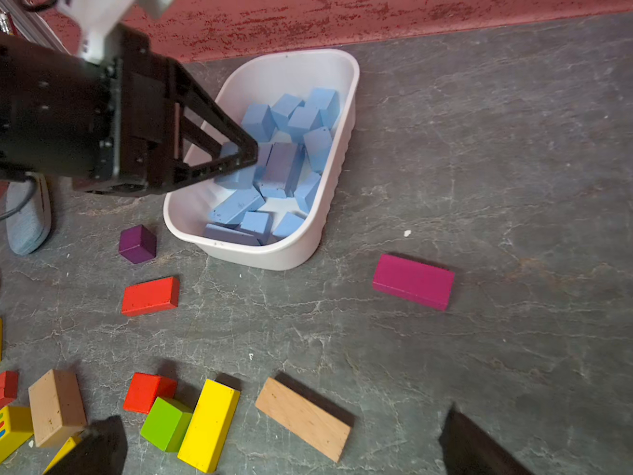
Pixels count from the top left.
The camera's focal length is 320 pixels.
(1) What does the plain wooden block seen at (303, 418) measure lengthwise? No need to be exact.
Solution: I'd guess 7 cm.
